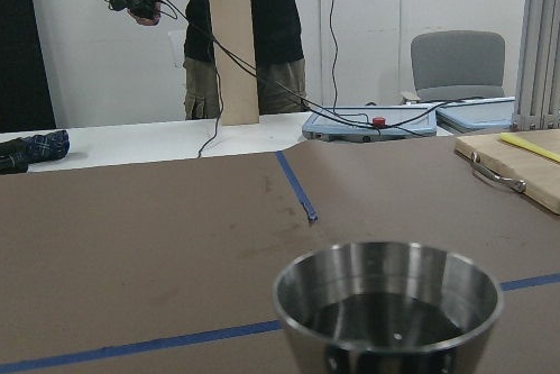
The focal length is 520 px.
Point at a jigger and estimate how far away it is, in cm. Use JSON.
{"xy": [375, 350], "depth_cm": 16.7}
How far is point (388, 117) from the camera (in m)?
1.23
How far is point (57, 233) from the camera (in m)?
0.49
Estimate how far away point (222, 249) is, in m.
0.46
